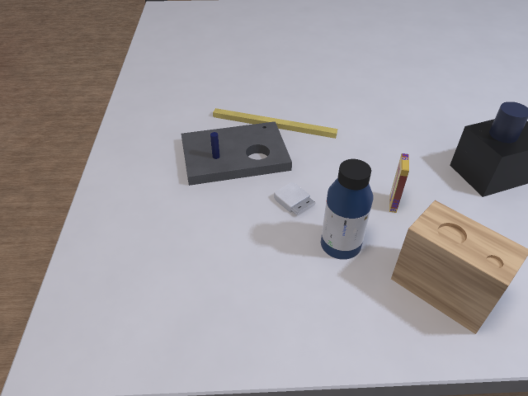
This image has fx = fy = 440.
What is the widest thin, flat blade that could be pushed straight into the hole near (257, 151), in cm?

3.2

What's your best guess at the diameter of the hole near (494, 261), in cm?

1.4

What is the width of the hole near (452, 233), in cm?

2.5

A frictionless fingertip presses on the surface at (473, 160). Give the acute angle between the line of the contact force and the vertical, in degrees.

90

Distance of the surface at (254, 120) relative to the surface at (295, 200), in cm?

17.8

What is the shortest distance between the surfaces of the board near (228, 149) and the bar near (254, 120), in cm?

0.4

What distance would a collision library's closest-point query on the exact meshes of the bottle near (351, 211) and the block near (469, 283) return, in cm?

4.3

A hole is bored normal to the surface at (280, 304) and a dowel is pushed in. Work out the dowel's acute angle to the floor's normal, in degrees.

0

